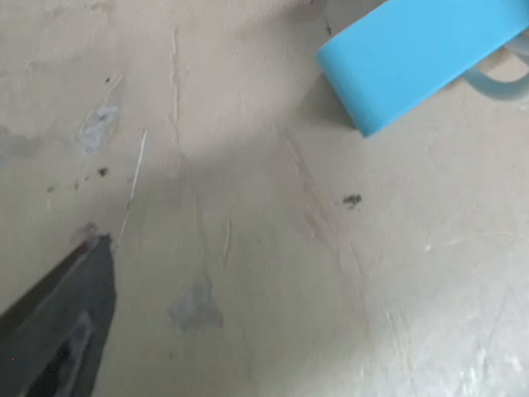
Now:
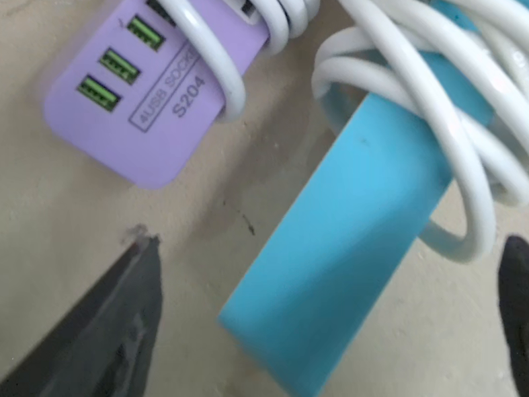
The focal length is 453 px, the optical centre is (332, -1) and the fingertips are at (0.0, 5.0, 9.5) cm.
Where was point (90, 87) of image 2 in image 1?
out of view
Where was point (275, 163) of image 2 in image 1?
out of view
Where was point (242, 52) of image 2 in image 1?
out of view
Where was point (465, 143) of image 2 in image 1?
out of view
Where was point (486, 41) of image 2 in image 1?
out of view
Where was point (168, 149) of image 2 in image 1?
out of view
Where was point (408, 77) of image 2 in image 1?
out of view
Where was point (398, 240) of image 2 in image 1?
[485, 42]
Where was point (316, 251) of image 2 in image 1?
[418, 25]
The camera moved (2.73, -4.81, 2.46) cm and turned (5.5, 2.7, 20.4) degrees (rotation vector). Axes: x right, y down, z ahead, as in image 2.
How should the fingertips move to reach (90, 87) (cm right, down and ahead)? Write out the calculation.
In image 1: out of view, so can't triangulate
Depth by eye ≈ 13.5 cm
Right of the camera = (x - centre x) * depth / focal length = (90 - 332) * 13.5 / 453 = -7.2 cm
Down from the camera = (y - centre y) * depth / focal length = (87 - (-1)) * 13.5 / 453 = 2.6 cm
From the fingertips = (right, down, depth) - fingertips = (-7.2, 2.6, 13.5) - (0.0, 5.0, 9.5) = (-7.2, -2.4, 4.0) cm
Would closing now pinch that exact spot? no
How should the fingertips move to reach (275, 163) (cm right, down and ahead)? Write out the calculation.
In image 1: out of view, so can't triangulate
Depth by eye ≈ 17.8 cm
Right of the camera ≈ -2.2 cm
Down from the camera ≈ 6.1 cm
From the fingertips = (right, down, depth) - fingertips = (-2.2, 6.1, 17.8) - (0.0, 5.0, 9.5) = (-2.2, 1.1, 8.3) cm
Would closing now pinch that exact spot? no
